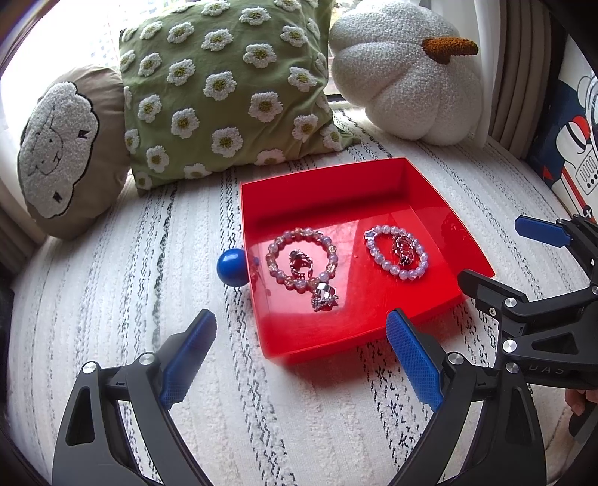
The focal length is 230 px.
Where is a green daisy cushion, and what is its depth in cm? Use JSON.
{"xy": [225, 83], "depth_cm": 24.1}
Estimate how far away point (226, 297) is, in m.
0.216
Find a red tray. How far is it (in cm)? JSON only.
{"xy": [341, 201], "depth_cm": 26.9}
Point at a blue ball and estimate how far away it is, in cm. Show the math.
Pixel: (231, 267)
Opposite edges: (229, 249), (234, 287)
Span in pixels = sqrt((234 - 229)^2 + (287 - 249)^2) = 38 px
Physical span ≈ 3.2 cm
Distance from the camera = focal length * physical span / span in pixels = 230 * 3.2 / 38 = 19.4 cm
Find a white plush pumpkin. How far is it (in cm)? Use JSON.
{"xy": [401, 63], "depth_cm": 25.1}
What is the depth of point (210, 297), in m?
0.216
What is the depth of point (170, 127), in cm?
26.4
